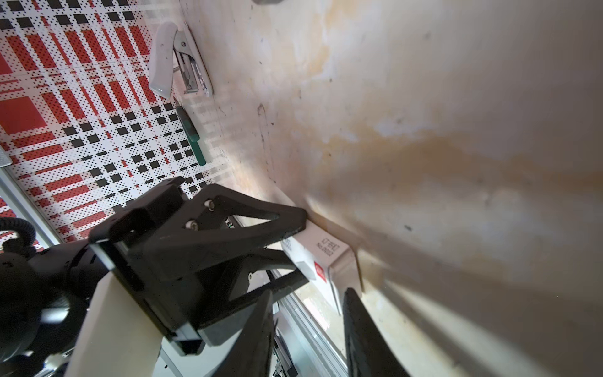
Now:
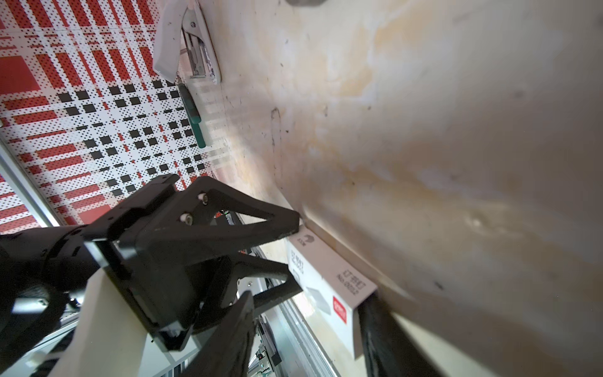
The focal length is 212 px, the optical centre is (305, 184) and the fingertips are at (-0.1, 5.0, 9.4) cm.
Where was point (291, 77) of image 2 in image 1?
[269, 71]
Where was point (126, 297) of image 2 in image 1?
[141, 305]
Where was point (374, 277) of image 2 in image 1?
[356, 243]
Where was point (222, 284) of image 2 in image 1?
[231, 278]
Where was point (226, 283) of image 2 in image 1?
[235, 277]
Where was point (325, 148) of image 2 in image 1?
[304, 129]
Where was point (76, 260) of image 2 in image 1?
[94, 268]
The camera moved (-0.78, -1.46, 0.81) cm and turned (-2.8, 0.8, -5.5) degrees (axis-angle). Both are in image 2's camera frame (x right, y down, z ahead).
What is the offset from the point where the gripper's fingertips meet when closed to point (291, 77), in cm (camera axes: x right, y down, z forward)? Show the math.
Same point in image 1: (269, 71)
Lens distortion: small
With the camera's turn undone = (269, 71) rotated by (2.8, -0.8, 5.5) degrees = (277, 54)
Parallax in y = 54 - 77 = -23 px
Pixels from centre = 54 - 184 = -130 px
Depth = (focal length * move down - pixels from centre * move ahead) / parallax = (212 * (-1.46) - (-130) * 0.81) / (-23) = (-309.52 - (-105.3)) / (-23) = -204.22 / (-23) = 8.9 cm
Right of the camera: about -0.6 cm
Down from the camera: about -4.2 cm
Offset = (right, down, depth) - fingertips = (-0.6, -4.2, 8.9) - (-0.1, 5.0, 9.4) = (-0.5, -9.2, -0.5) cm
Would the fingertips close on that exact spot? no
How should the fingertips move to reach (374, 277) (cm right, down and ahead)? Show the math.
Same point in image 1: (356, 243)
Lens distortion: small
With the camera's turn undone = (356, 243) rotated by (2.8, -0.8, 5.5) degrees = (347, 236)
Parallax in y = 236 - 277 = -41 px
Pixels from centre = 236 - 184 = 52 px
Depth = (focal length * move down - pixels from centre * move ahead) / parallax = (212 * (-1.46) - 52 * 0.81) / (-41) = (-309.52 - 42.12) / (-41) = -351.64 / (-41) = 8.6 cm
Right of the camera: about 2.8 cm
Down from the camera: about 3.6 cm
Offset = (right, down, depth) - fingertips = (2.8, 3.6, 8.6) - (-0.1, 5.0, 9.4) = (2.9, -1.4, -0.8) cm
Would the fingertips close on that exact spot? maybe
